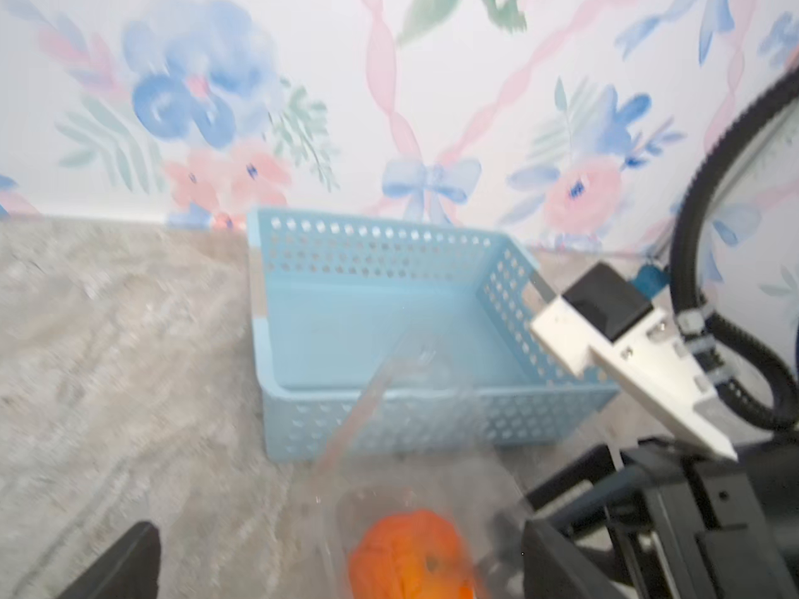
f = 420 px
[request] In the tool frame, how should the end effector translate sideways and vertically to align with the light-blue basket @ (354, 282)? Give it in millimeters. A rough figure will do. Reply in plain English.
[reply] The in-plane displacement from the gripper axis to the light-blue basket @ (354, 282) amounts to 11 mm to the right and 115 mm down.
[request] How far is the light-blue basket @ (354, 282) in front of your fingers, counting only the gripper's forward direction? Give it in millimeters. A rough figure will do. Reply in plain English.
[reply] The remaining forward travel before the fingers are even with the light-blue basket is 366 mm.
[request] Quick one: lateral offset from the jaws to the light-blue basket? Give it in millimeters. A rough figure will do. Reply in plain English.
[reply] In the left-right direction, the light-blue basket is displaced from the claw by 11 mm to the right.
